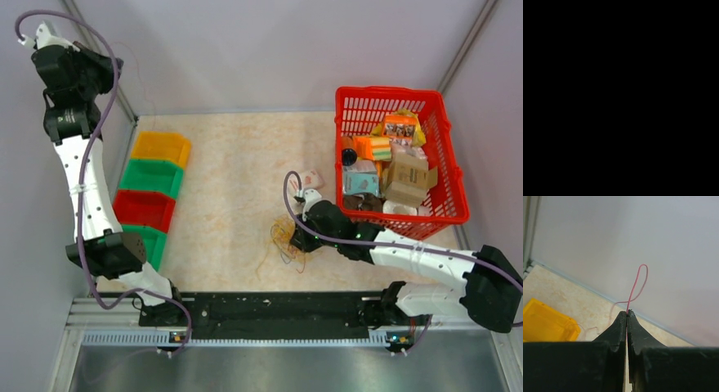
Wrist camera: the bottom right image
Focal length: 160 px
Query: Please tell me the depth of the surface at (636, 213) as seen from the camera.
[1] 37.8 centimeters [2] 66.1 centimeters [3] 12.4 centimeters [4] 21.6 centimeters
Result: 1
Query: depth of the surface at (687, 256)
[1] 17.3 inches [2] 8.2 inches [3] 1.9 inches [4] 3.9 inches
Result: 1
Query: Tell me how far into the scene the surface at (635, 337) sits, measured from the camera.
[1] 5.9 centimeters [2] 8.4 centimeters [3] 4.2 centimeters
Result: 2
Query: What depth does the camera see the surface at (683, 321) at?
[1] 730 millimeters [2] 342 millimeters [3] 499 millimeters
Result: 1
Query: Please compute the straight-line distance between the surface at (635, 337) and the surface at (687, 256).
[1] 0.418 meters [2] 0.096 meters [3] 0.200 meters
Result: 1
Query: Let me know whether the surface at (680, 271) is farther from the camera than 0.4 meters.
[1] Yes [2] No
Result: 1
